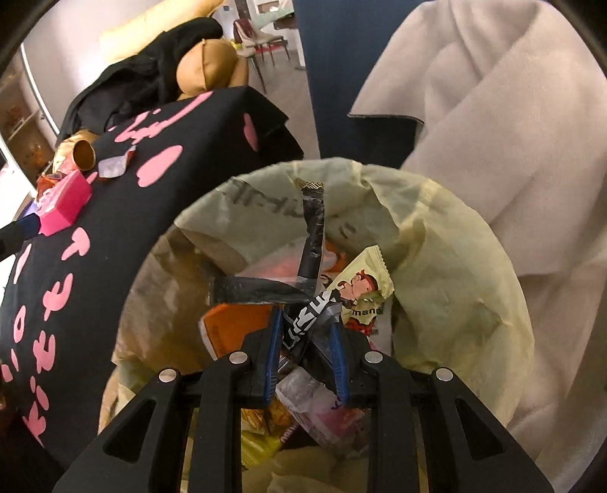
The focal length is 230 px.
In camera coordinates, pixel (255, 207) has a depth of 16.3 centimetres.
As the crow flies, pixel (288, 66) to pixel (120, 203) is 304.3 centimetres.
From the viewpoint of this photo, pixel (120, 203) is 19.6 centimetres away.
A string stretched from pixel (347, 146) to pixel (468, 200) would measure 31.1 centimetres.
Pixel (347, 146) appears at a camera distance of 37.2 centimetres.
